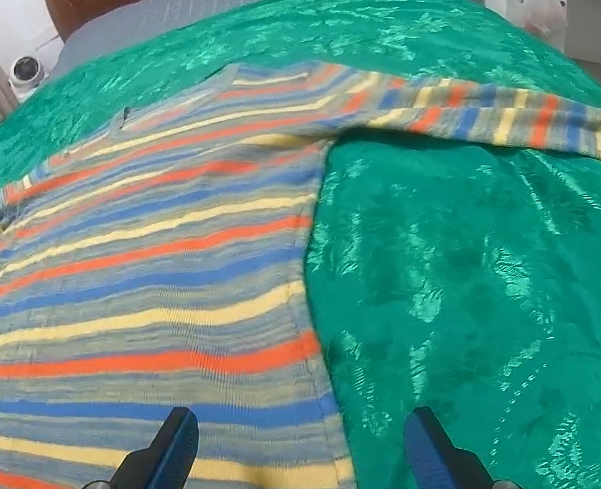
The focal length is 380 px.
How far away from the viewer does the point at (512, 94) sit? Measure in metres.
0.274

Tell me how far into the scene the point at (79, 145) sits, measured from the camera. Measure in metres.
0.454

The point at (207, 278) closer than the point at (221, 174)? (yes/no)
Yes

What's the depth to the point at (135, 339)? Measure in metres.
0.189

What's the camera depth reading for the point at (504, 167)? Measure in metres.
0.231

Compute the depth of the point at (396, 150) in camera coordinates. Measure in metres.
0.262

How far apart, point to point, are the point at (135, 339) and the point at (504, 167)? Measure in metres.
0.254

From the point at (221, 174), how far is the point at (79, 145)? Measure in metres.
0.313

